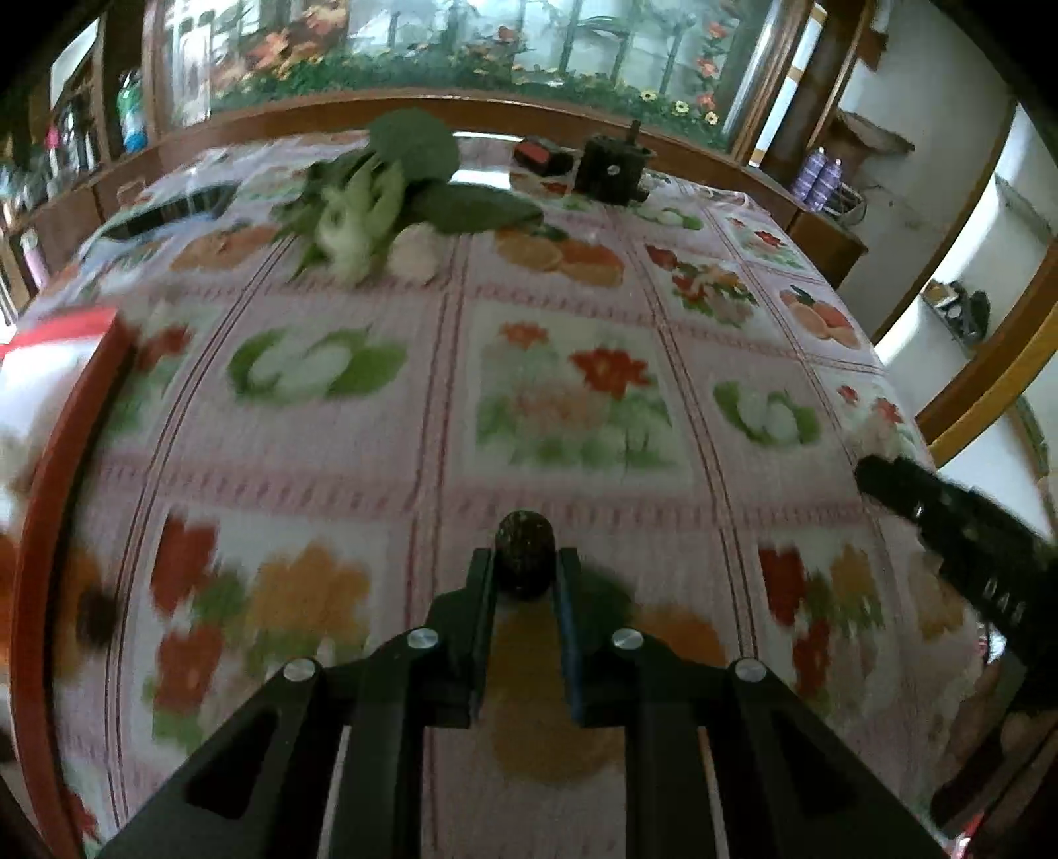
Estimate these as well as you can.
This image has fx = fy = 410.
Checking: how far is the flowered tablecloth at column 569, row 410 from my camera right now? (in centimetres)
17.0 cm from the camera.
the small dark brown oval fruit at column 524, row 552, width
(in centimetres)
1.8 cm, roughly.
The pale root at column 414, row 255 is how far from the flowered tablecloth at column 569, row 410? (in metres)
Around 0.112 m.
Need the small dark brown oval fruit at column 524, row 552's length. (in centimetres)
Roughly 2.7 cm at its longest.
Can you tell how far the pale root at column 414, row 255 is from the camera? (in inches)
7.2 in.
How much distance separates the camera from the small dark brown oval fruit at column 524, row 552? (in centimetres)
Roughly 11.5 cm.
